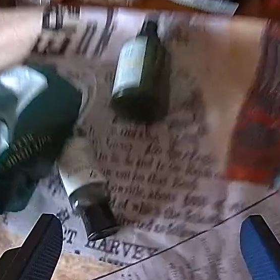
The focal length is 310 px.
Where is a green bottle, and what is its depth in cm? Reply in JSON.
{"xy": [140, 77], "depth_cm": 19.9}
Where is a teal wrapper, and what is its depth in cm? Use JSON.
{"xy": [7, 133], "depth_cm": 17.8}
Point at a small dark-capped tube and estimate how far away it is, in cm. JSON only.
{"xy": [87, 193], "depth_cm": 18.8}
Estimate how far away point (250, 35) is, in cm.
25.2
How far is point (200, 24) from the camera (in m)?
0.265
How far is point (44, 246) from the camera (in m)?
0.100
